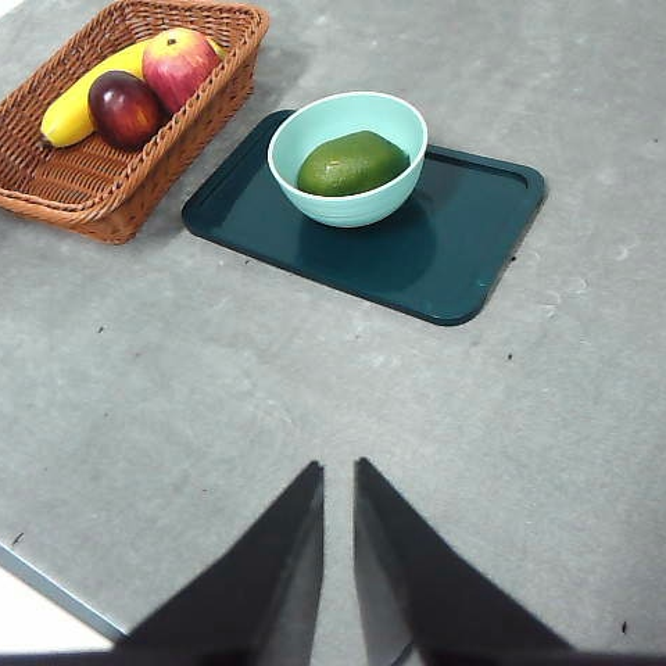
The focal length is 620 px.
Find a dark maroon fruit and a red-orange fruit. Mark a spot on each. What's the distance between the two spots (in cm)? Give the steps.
Dark maroon fruit: at (126, 106), depth ≈ 53.9 cm
Red-orange fruit: at (179, 67), depth ≈ 54.7 cm
Offset across the image ≈ 5.7 cm
Depth offset = 54.7 - 53.9 = 0.8 cm
Total distance = sqrt(offset across the image^2 + depth offset^2) = sqrt(5.7^2 + 0.8^2) = 5.8 cm
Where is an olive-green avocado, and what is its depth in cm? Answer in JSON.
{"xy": [353, 165], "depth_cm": 46.6}
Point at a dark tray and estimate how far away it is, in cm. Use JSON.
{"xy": [464, 250], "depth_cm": 46.4}
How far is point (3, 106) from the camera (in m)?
0.556
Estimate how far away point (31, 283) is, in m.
0.516
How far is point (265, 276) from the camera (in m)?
0.483
